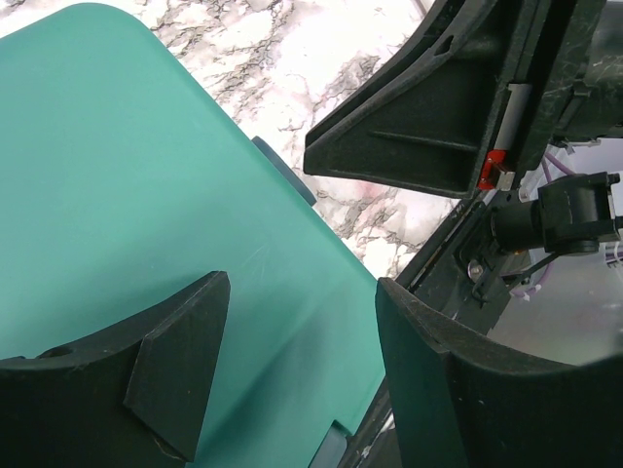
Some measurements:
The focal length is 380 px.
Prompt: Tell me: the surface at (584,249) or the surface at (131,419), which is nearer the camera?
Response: the surface at (131,419)

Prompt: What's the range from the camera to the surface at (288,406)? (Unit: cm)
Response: Approximately 15.9 centimetres.

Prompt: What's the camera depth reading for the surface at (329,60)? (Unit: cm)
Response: Close to 41.2 centimetres.

